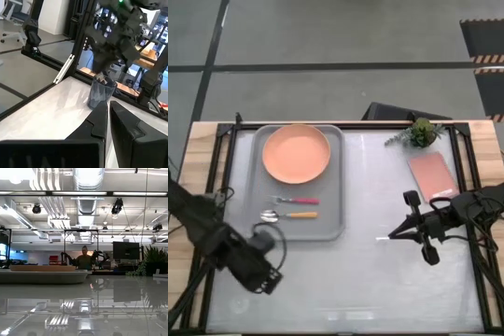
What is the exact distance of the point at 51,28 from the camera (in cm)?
449.9

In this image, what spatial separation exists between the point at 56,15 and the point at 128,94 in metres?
4.199

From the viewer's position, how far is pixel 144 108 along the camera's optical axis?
0.650m

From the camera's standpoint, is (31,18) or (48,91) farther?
(31,18)

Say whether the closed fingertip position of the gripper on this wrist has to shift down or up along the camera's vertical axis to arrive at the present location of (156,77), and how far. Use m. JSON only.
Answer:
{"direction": "up", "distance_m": 0.043}

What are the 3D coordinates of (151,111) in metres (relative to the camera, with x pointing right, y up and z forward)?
(0.297, -0.122, 0.643)

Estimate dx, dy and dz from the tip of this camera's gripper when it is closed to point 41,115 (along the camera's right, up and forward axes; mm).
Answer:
(-142, -75, 348)

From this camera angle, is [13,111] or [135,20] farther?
[13,111]

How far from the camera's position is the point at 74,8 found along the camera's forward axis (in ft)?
14.720

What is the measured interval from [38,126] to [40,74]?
1.002 feet

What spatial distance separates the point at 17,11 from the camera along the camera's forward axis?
322.7cm

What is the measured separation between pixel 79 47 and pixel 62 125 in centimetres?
36.3

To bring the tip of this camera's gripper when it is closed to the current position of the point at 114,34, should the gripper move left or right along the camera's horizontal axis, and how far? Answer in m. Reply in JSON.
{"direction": "right", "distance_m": 0.058}

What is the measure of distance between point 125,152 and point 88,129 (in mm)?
20

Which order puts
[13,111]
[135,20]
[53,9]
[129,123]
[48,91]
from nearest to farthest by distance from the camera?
[129,123] → [135,20] → [13,111] → [48,91] → [53,9]

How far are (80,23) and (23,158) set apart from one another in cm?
66.3

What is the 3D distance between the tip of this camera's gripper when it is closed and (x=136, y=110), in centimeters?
56.8

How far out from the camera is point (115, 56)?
0.393 meters

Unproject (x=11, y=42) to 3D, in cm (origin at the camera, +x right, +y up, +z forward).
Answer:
(-152.4, 88.4, 333.4)

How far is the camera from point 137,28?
37.7 centimetres

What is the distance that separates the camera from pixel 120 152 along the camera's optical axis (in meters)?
0.075

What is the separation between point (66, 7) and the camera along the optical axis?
440.9cm

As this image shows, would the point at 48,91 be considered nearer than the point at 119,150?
No

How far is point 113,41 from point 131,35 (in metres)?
0.047

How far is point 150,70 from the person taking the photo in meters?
0.594

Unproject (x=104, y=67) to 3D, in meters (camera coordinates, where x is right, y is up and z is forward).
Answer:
(0.059, 0.045, 0.421)

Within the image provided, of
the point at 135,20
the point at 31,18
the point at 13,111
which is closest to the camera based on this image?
the point at 135,20
